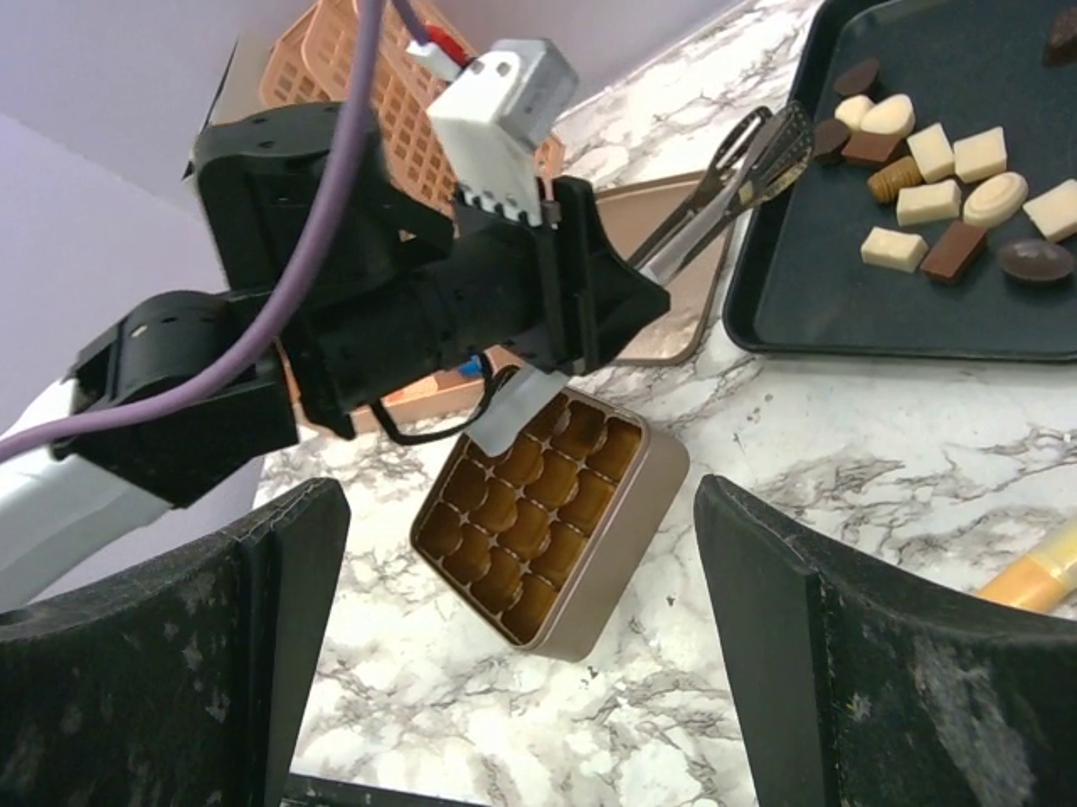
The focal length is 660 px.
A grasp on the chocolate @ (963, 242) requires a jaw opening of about 2.5cm.
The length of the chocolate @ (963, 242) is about 4.0cm.
